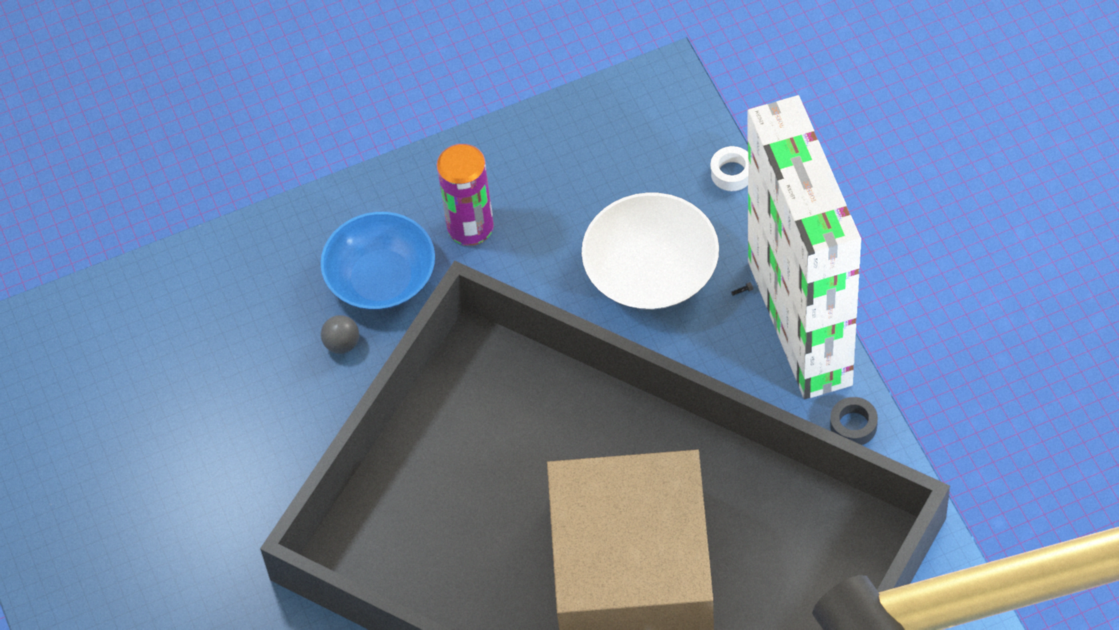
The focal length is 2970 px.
Going straight from the box at (631, 543) to pixel (633, 229) covers 0.4 m.
The actual distance between the ball at (340, 334) and pixel (523, 345) is close to 0.2 m.
The range from the camera to the ball at (340, 334) is 3.3 m.
